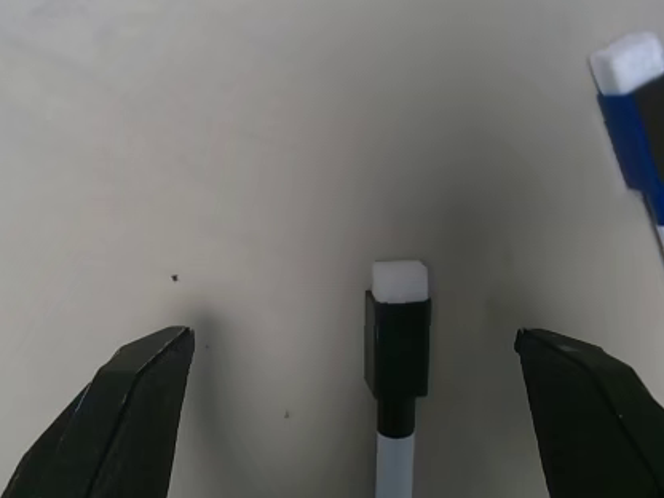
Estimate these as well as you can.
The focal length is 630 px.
- Range to the spot at x=195, y=107? Answer in cm.
= 12.4
- Tell me the distance between the camera and the black cap located at x=396, y=355. Answer in cm.
= 13.4
- Is the gap between the camera and the spot at x=455, y=19 smaller than 20 centimeters?
= yes
- Depth reading at the spot at x=162, y=160? Answer in cm.
= 12.5
- please estimate depth for the spot at x=581, y=166
Answer in cm.
= 14.2
- Camera-to-spot at x=227, y=393 range? Answer in cm.
= 13.9
- which is nearer, the spot at x=441, y=257 or the spot at x=96, y=489
= spot at x=96, y=489
